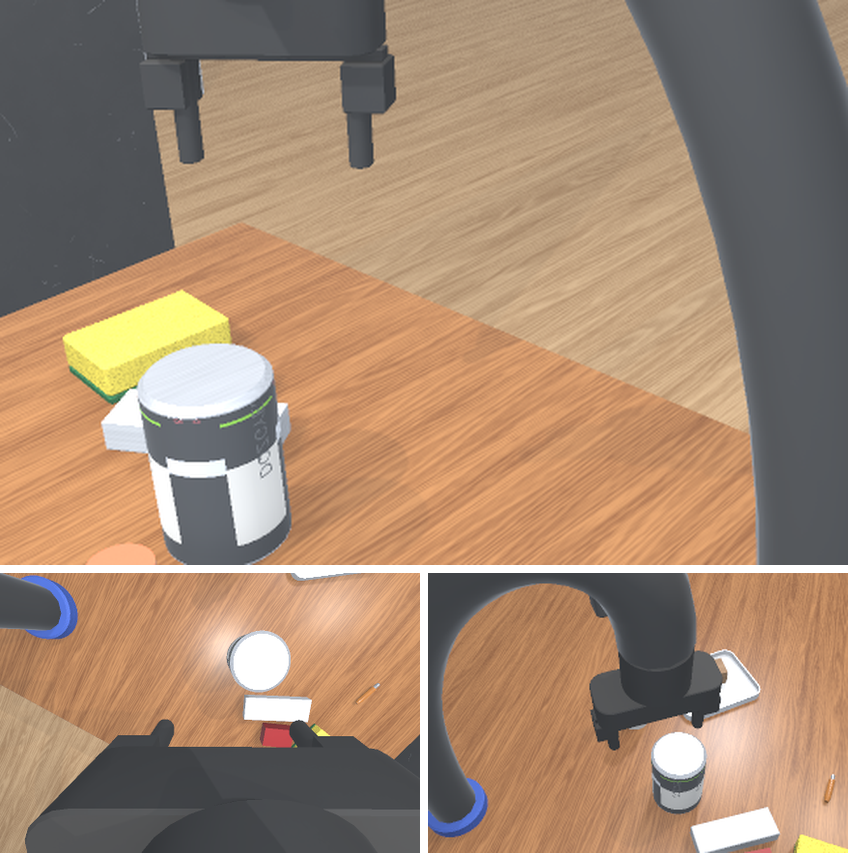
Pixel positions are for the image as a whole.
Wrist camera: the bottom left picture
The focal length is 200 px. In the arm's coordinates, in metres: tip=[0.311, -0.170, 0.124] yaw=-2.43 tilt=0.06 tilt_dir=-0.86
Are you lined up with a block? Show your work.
Block: at (276, 708)
Where the gripper would land: (223, 678)
Offset right in the picture ≈ 0.092 m
Offset up in the picture ≈ -0.049 m
Picture right, in the arm's axes = (cos(yaw), sin(yaw)) = (cos(-2.43), sin(-2.43)) = (-0.757, -0.653)
Picture up, in the arm's axes = (-sin(yaw), cos(yaw)) = (0.653, -0.757)
Move = offset right · picture right + offset up · picture up = 0.092 · (-0.757, -0.653) + (-0.049) · (0.653, -0.757) = (-0.102, -0.023) m
Goal = tip + move = (0.311, -0.170) + (-0.102, -0.023) = (0.209, -0.193) m
Length of the move = √((-0.102)² + (-0.023)²) = 0.105 m
Lined up (within 0.02 m)? 0.105 ≥ 0.02, so no
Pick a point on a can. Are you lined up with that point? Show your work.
Can: at (259, 661)
Where the gripper would land: (223, 678)
Offset right in the picture ≈ 0.040 m
Offset up in the picture ≈ 0.038 m
Picture right, in the arm's axes = (cos(yaw), sin(yaw)) = (cos(-2.43), sin(-2.43)) = (-0.757, -0.653)
Picture up, in the arm's axes = (-sin(yaw), cos(yaw)) = (0.653, -0.757)
Move = offset right · picture right + offset up · picture up = 0.040 · (-0.757, -0.653) + 0.038 · (0.653, -0.757) = (-0.005, -0.055) m
Goal = tip + move = (0.311, -0.170) + (-0.005, -0.055) = (0.306, -0.225) m
Length of the move = √((-0.005)² + (-0.055)²) = 0.055 m
Lined up (within 0.02 m)? 0.055 ≥ 0.02, so no
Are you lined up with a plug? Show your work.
Plug: at (367, 694)
Where the gripper would land: (223, 678)
Offset right in the picture ≈ 0.256 m
Offset up in the picture ≈ -0.026 m
Picture right, in the arm's axes = (cos(yaw), sin(yaw)) = (cos(-2.43), sin(-2.43)) = (-0.757, -0.653)
Picture up, in the arm's axes = (-sin(yaw), cos(yaw)) = (0.653, -0.757)
Move = offset right · picture right + offset up · picture up = 0.256 · (-0.757, -0.653) + (-0.026) · (0.653, -0.757) = (-0.211, -0.147) m
Goal = tip + move = (0.311, -0.170) + (-0.211, -0.147) = (0.100, -0.317) m
Length of the move = √((-0.211)² + (-0.147)²) = 0.257 m
Lined up (within 0.02 m)? 0.257 ≥ 0.02, so no
